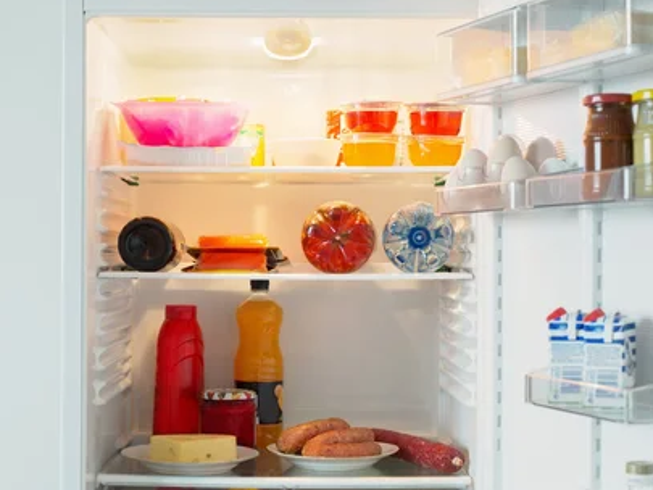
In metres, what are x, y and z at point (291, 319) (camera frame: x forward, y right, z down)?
(2.91, -0.08, 0.18)

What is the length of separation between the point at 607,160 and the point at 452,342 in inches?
40.6

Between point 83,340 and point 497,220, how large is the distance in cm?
82

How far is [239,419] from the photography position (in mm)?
2616

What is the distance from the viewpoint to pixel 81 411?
235 cm

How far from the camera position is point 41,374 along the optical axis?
2.74 meters

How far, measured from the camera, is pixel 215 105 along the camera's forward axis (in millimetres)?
2532

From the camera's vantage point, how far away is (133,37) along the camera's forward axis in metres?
2.60

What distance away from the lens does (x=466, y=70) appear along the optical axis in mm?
2161

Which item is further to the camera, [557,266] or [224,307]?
[224,307]

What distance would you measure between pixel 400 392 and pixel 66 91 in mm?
1077

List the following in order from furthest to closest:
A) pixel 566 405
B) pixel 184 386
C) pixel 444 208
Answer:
pixel 184 386, pixel 444 208, pixel 566 405

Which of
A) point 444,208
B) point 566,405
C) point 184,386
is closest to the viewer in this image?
point 566,405

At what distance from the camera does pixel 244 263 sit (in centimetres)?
258

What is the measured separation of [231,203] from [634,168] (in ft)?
4.64

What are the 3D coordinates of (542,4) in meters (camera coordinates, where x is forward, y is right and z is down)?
(1.87, 0.33, -0.37)

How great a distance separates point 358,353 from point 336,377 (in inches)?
3.1

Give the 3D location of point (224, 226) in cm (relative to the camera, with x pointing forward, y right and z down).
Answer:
(291, -24, -4)

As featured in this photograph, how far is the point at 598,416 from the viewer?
1653 mm

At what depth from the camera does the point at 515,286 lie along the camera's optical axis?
2210 millimetres

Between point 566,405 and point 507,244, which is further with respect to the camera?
point 507,244

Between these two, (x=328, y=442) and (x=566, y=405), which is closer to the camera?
(x=566, y=405)

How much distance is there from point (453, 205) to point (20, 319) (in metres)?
1.10
